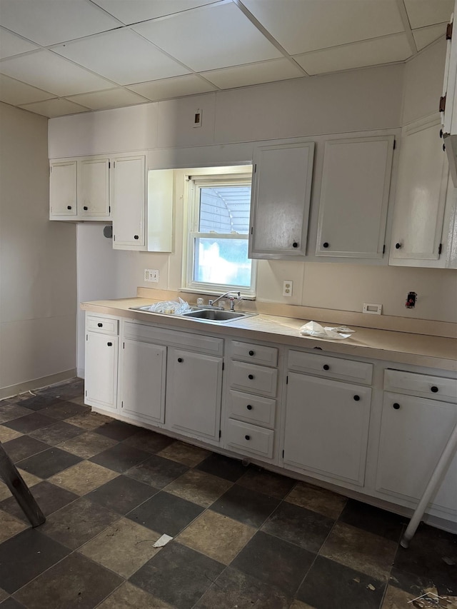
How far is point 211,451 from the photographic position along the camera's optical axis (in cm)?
293

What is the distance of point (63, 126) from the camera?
3787 millimetres

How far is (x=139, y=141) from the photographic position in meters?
3.40

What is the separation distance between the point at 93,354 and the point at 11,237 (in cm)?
130

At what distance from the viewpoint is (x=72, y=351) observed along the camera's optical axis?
14.2 ft

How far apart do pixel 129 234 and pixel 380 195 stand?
202 cm

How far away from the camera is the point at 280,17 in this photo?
203 centimetres

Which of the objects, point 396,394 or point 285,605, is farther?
point 396,394

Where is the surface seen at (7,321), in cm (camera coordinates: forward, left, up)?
(369, 195, -15)

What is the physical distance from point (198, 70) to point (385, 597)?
118 inches

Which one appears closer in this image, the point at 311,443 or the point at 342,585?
the point at 342,585

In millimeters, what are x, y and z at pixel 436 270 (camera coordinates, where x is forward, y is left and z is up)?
(2533, -1263, 204)

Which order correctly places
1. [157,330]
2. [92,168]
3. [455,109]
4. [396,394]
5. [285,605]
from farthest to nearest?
[92,168] → [157,330] → [396,394] → [285,605] → [455,109]

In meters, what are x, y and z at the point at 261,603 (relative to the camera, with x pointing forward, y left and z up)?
(1.67, -0.13, -1.20)

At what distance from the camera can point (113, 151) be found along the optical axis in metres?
3.53

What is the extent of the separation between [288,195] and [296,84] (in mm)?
718

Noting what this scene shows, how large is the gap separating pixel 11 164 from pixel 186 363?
2.38m

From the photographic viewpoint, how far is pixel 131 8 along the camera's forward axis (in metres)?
2.04

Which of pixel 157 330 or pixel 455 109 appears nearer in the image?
pixel 455 109

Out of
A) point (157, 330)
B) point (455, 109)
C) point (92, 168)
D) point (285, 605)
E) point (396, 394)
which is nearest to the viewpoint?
point (455, 109)

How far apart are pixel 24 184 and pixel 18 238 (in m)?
0.49

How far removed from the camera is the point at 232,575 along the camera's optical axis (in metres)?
1.81

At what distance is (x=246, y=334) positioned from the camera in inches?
102
